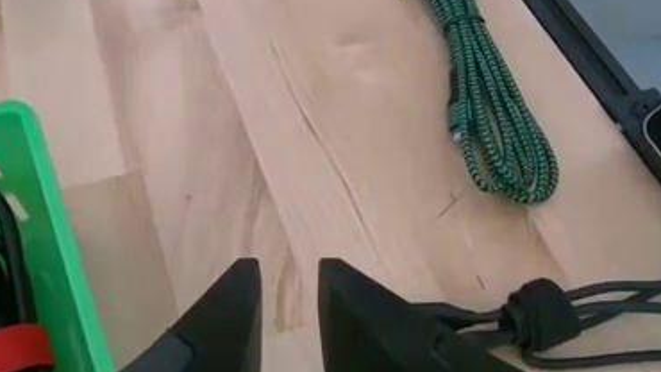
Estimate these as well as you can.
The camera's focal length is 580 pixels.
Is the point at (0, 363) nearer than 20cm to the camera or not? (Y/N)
Y
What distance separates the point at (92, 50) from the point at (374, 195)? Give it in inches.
5.6in
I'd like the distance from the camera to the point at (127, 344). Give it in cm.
19.1cm
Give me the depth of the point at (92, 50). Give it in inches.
9.9in
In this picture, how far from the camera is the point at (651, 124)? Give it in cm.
24.4cm
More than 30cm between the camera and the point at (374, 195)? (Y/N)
N
